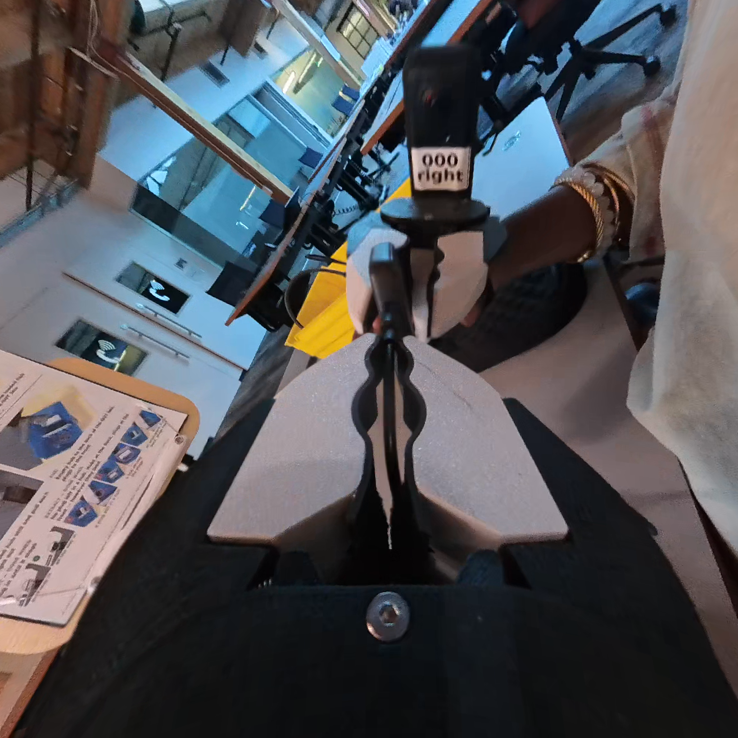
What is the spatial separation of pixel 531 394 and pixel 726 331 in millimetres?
142

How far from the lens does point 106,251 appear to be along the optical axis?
4.978 meters

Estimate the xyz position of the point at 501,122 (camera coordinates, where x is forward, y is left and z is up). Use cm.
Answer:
(239.5, -90.9, 167.1)

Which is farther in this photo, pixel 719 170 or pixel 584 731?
pixel 719 170

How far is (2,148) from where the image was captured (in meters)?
4.107

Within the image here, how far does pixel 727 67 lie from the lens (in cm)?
12.5

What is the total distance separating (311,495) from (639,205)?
33.4 cm

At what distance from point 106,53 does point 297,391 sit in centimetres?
557.3

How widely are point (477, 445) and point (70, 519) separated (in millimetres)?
603

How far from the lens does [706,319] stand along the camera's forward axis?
0.163 m

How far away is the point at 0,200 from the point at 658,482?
20.632 feet

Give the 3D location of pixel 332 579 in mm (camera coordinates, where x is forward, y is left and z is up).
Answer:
(260, 24, -149)

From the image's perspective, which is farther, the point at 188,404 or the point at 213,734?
the point at 188,404

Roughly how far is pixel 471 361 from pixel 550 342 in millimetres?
75

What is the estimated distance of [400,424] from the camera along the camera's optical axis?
15.79 inches

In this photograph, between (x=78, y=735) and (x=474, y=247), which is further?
(x=474, y=247)

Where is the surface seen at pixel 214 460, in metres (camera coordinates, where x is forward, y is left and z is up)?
(0.080, 0.033, -0.020)

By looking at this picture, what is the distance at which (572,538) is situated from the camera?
0.199 ft

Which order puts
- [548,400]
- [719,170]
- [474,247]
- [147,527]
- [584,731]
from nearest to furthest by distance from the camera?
[584,731] → [147,527] → [719,170] → [474,247] → [548,400]

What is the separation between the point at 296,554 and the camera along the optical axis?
61 mm

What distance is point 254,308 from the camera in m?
3.045

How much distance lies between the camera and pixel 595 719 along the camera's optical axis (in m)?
0.039

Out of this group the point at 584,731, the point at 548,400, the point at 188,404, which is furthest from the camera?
the point at 188,404
